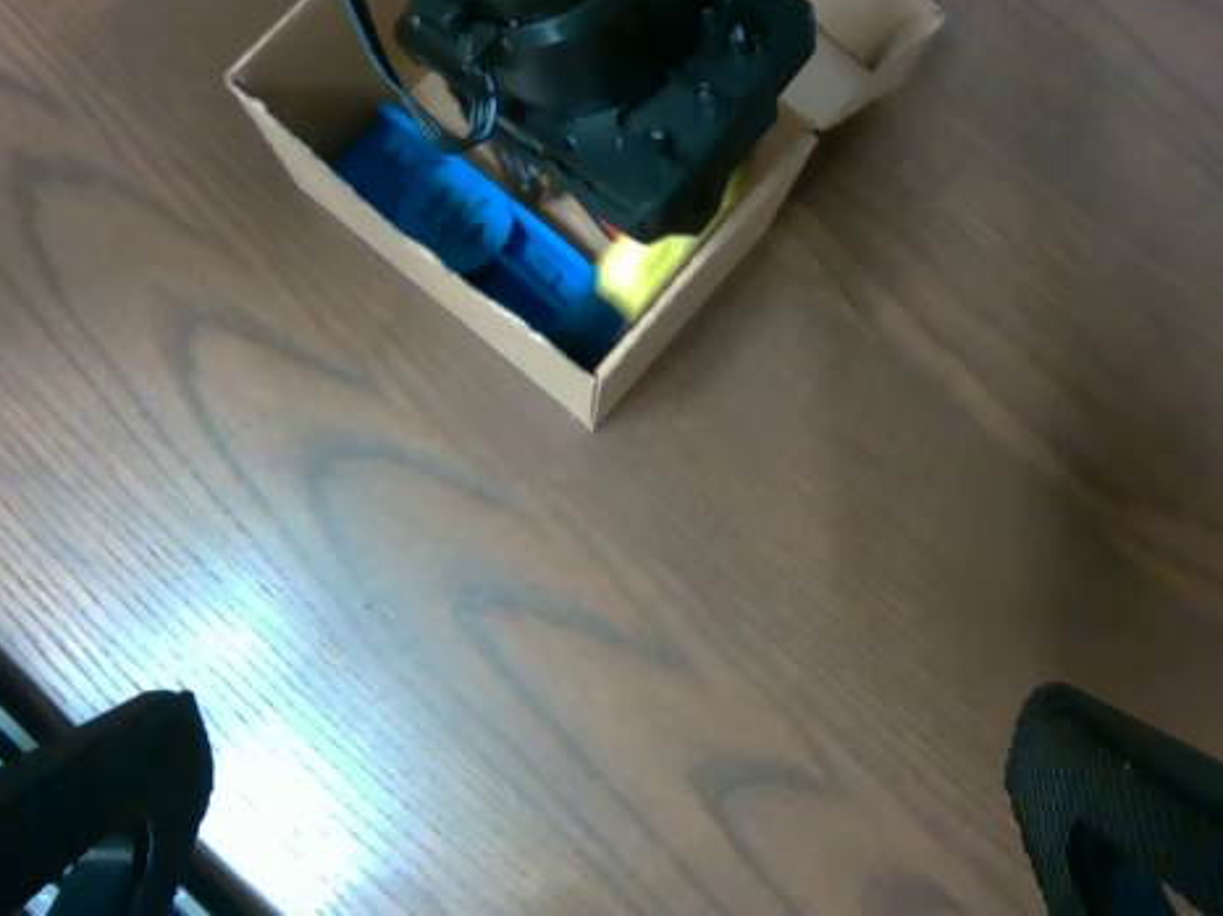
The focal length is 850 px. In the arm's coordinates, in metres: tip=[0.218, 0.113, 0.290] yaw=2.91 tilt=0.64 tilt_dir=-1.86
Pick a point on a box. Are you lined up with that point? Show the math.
Box: at (308, 87)
Spot straight below the gripper: (574, 652)
Error right in the picture ≈ -0.119 m
Error up in the picture ≈ 0.238 m
Picture right, in the arm's axes = (cos(yaw), sin(yaw)) = (cos(2.91), sin(2.91)) = (-0.973, 0.230)
Picture up, in the arm's axes = (-sin(yaw), cos(yaw)) = (-0.230, -0.973)
Move = error right × picture right + error up × picture up = -0.119 × (-0.973, 0.230) + 0.238 × (-0.230, -0.973) = (0.061, -0.259) m
New position = tip + move = (0.218, 0.113) + (0.061, -0.259) = (0.279, -0.146) m
Distance to move = √(0.061² + (-0.259)²) = 0.266 m
Lined up (within 0.02 m)? 0.266 ≥ 0.02, so no
